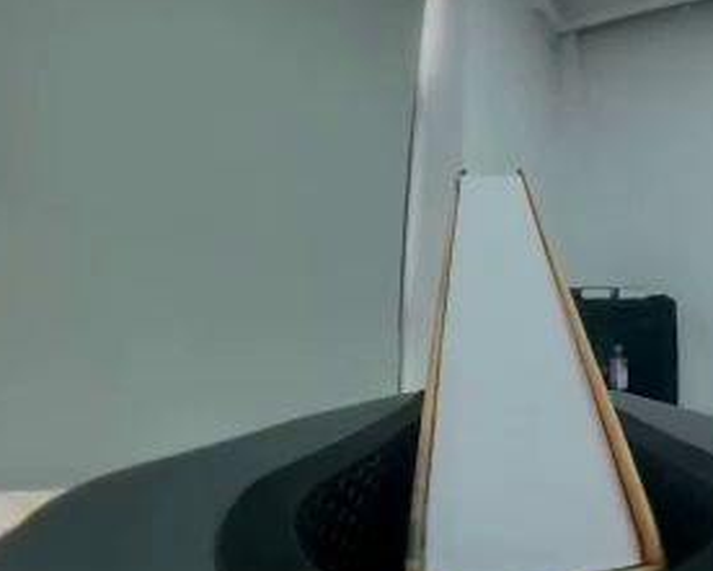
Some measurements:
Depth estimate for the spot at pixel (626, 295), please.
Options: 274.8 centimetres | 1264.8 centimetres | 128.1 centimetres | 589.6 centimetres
128.1 centimetres
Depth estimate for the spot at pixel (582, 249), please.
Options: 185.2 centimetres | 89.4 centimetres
185.2 centimetres
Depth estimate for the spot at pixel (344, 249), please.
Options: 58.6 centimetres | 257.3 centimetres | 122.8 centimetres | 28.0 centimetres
122.8 centimetres
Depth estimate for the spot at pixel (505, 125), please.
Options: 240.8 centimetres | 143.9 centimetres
143.9 centimetres
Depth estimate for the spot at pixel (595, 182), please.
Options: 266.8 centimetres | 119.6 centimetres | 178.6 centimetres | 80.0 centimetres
178.6 centimetres
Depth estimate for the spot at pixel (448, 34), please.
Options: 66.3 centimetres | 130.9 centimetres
130.9 centimetres
